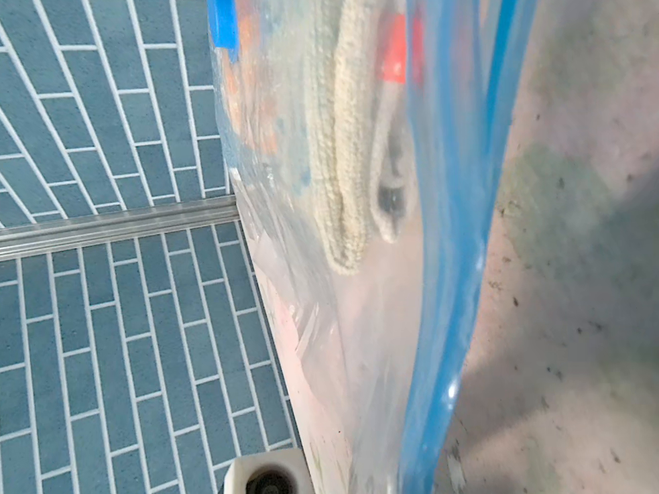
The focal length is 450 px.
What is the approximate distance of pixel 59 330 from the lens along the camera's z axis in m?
0.752

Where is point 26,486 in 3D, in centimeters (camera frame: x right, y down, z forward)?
(-39.5, 30.1, 65.3)

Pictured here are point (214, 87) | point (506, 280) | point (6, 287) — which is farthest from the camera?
point (6, 287)

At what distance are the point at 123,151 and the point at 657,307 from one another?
736 millimetres

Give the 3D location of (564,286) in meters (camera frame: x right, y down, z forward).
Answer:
(0.060, 0.009, 0.106)

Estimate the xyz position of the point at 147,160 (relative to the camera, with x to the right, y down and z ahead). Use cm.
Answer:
(-26.3, -11.6, 74.2)

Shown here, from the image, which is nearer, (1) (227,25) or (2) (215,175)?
(1) (227,25)

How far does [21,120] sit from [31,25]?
0.433ft

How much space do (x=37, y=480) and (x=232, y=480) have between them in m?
0.627

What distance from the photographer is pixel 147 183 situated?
0.788 m

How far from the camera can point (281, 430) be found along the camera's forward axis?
2.376 feet

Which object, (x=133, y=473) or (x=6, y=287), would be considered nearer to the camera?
(x=133, y=473)

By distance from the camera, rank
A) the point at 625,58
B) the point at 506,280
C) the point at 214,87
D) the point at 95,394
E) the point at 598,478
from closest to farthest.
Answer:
1. the point at 625,58
2. the point at 598,478
3. the point at 506,280
4. the point at 214,87
5. the point at 95,394

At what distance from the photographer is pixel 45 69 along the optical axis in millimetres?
578

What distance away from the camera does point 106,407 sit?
70.9 cm

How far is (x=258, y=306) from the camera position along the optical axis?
812 mm

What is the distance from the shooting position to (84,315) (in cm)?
76.8

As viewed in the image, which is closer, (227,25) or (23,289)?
(227,25)

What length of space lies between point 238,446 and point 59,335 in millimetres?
311

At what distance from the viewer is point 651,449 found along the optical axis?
0.087m

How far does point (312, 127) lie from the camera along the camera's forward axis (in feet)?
0.631

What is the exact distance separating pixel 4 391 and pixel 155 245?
0.924 feet
